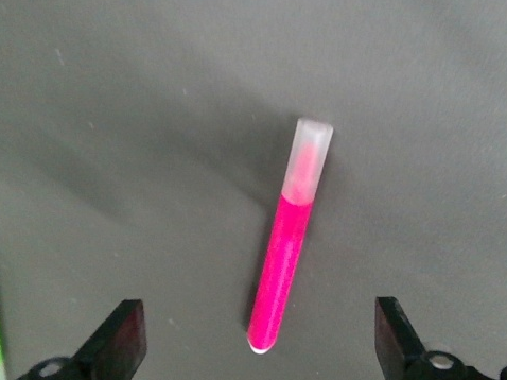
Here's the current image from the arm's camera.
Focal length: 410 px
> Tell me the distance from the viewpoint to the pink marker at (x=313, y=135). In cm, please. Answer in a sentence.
Seen from the camera, the pink marker at (x=313, y=135) lies at a depth of 17.7 centimetres.
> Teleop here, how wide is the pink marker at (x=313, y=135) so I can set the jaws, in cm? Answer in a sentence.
The width of the pink marker at (x=313, y=135) is 1.5 centimetres.
